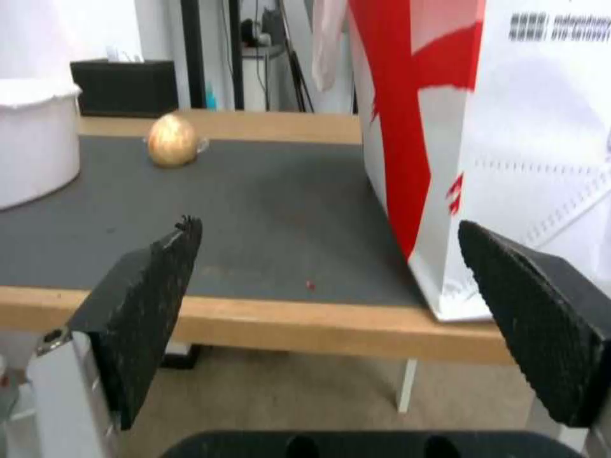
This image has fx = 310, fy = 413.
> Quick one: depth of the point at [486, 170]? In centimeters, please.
22.0 centimeters
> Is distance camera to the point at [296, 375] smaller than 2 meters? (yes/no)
yes
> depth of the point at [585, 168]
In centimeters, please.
21.7 centimeters
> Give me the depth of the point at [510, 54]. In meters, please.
0.198 meters
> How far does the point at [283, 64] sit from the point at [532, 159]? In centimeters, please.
264.5 centimeters
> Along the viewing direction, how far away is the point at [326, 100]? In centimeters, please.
294.5 centimeters
